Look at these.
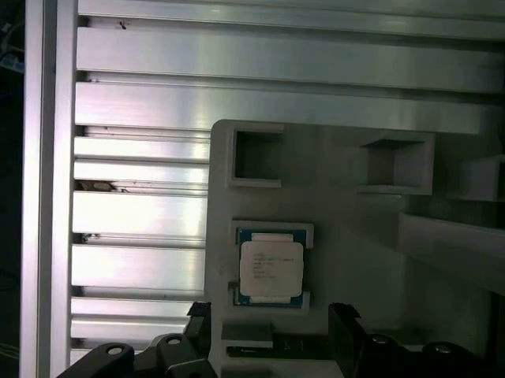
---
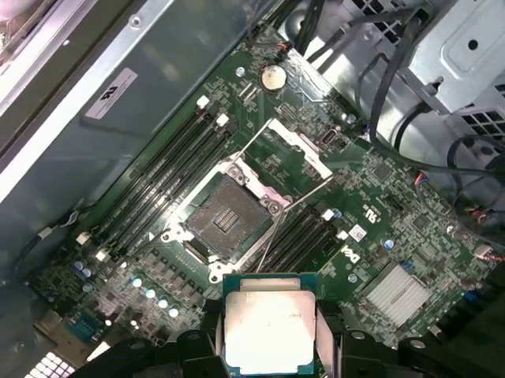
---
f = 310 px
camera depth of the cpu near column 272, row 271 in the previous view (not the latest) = 21.3 cm
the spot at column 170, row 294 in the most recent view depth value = 27.9 cm
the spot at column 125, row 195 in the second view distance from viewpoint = 26.5 cm
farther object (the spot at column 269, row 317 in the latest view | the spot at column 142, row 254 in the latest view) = the spot at column 142, row 254 in the latest view
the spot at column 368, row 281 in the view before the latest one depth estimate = 23.1 cm
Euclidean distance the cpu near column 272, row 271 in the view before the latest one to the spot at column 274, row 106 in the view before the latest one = 11.8 cm
